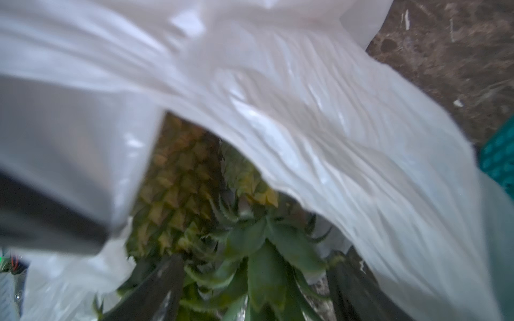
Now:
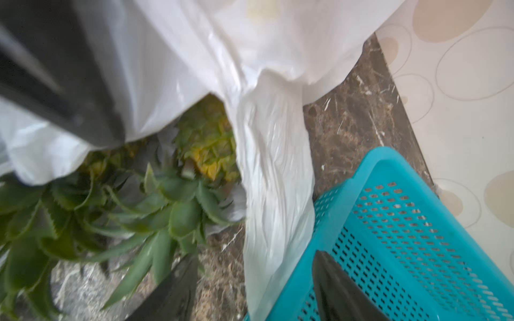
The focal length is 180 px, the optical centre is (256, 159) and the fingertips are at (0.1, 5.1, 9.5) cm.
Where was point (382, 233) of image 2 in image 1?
out of view
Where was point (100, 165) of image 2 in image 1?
[183, 240]
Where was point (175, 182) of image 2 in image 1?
[239, 231]
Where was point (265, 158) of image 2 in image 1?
[329, 141]
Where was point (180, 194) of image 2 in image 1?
[242, 245]
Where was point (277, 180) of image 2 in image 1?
[379, 166]
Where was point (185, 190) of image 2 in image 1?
[248, 237]
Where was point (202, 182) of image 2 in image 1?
[268, 215]
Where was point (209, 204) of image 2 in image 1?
[287, 243]
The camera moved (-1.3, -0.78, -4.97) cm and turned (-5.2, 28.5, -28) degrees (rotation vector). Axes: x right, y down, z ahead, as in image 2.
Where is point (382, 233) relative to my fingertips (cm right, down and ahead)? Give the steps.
Match in image 1: out of view, so can't triangulate
Estimated depth ≈ 25.5 cm
Right of the camera ≈ 18.0 cm
Down from the camera ≈ 9.9 cm
From the fingertips = (right, down, depth) − fingertips = (18.0, 9.9, 25.5) − (0.1, 5.1, 9.5) = (17.9, 4.8, 16.0) cm
If I closed now, would that point be between the fingertips? no
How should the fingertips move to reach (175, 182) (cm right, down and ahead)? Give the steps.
Match in image 1: (239, 231)
Lens distortion: small
Without the rotation = (239, 231) rotated by (5.2, -28.5, 28) degrees = (103, 184)
Parallax in x = 103 − 175 = -72 px
Pixels from centre = 103 − 256 = -153 px
Depth = (focal length × move right − pixels from centre × move ahead) / parallax = (180 × (-1.3) − (-153) × (-4.97)) / (-72) = (-234 − 760.41) / (-72) = -994.41 / (-72) = 13.8 cm
Right of the camera = (x − centre x) × depth / focal length = (175 − 256) × 13.8 / 180 = -6.2 cm
Down from the camera = (y − centre y) × depth / focal length = (182 − 159) × 13.8 / 180 = 1.8 cm
From the fingertips = (right, down, depth) − fingertips = (-6.2, 1.8, 13.8) − (0.1, 5.1, 9.5) = (-6.3, -3.3, 4.3) cm
If I closed now, would that point be between the fingertips? no
